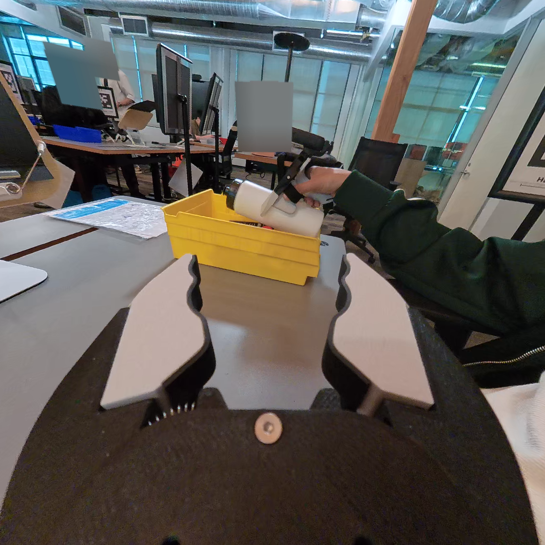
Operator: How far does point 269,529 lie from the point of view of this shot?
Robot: 1.5 in.
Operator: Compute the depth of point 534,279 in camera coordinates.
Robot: 13.2 in.
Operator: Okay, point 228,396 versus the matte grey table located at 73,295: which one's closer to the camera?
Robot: Point 228,396.
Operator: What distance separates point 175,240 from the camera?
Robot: 17.0 in.
